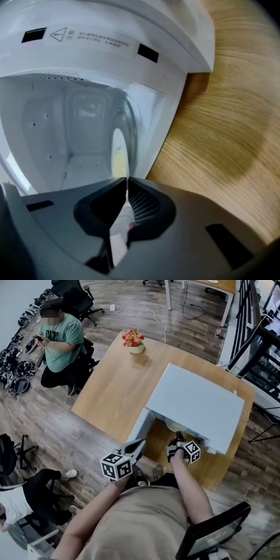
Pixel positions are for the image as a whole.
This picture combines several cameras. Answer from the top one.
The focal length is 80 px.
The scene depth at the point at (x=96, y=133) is 32.5cm.
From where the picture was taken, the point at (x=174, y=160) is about 13.7cm away.
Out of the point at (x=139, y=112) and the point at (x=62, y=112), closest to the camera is the point at (x=139, y=112).
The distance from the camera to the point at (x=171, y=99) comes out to 9.6cm.
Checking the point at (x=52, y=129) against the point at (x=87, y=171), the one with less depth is the point at (x=52, y=129).
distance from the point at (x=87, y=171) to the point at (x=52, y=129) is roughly 19.8cm
